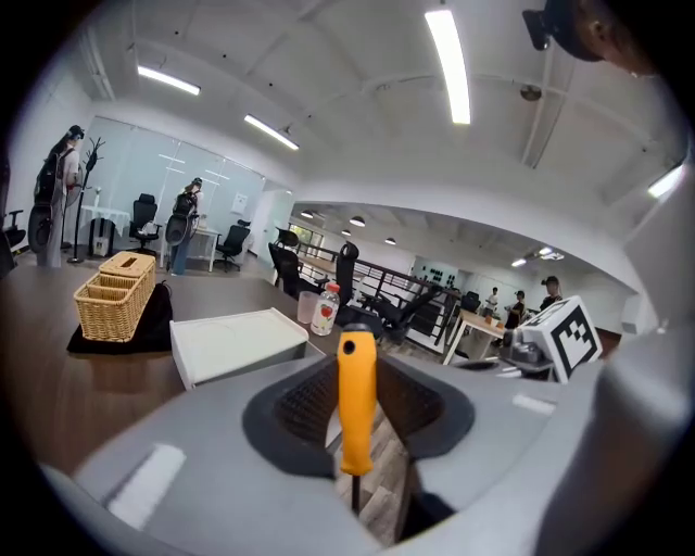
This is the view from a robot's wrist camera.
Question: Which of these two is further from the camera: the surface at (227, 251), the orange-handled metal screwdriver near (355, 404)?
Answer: The surface at (227, 251) is the farther one.

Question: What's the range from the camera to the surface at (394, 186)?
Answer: It's 2.7 m away.

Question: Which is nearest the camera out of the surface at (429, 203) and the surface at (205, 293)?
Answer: The nearer one is the surface at (205, 293).

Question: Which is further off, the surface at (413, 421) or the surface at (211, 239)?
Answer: The surface at (211, 239) is the more distant one.

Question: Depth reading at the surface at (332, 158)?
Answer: Maybe 3.6 m.

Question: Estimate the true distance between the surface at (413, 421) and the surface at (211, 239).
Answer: Best guess: 3.9 m.

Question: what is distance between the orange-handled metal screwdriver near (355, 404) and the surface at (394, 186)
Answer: I get 3.2 m.

